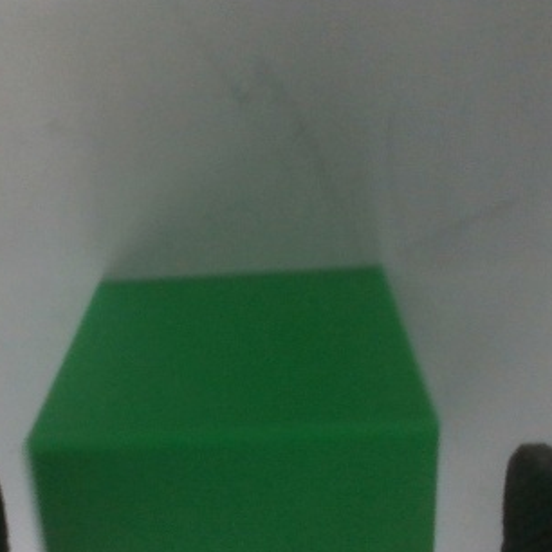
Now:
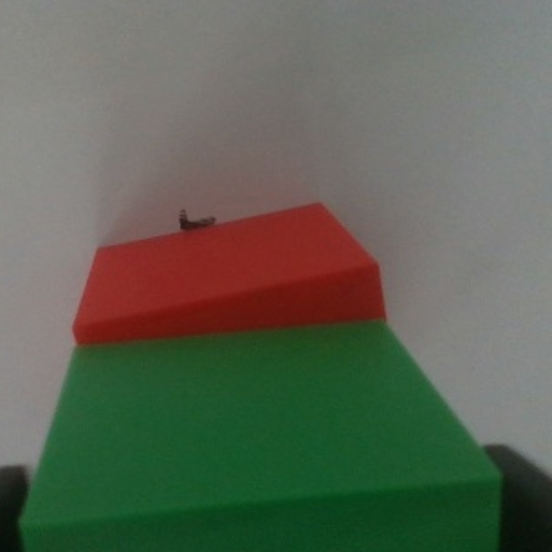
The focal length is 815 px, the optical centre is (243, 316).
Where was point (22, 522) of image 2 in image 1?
on the gripper
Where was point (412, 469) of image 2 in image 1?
on the gripper
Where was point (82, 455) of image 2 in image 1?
on the gripper
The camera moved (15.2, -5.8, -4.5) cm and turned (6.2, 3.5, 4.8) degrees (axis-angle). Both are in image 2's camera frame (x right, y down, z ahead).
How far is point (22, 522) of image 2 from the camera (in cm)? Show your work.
In image 1: it moves with the camera, so can't triangulate
Estimated depth ≈ 8.9 cm
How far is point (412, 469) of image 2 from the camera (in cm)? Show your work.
In image 1: it moves with the camera, so can't triangulate
Estimated depth ≈ 9.4 cm
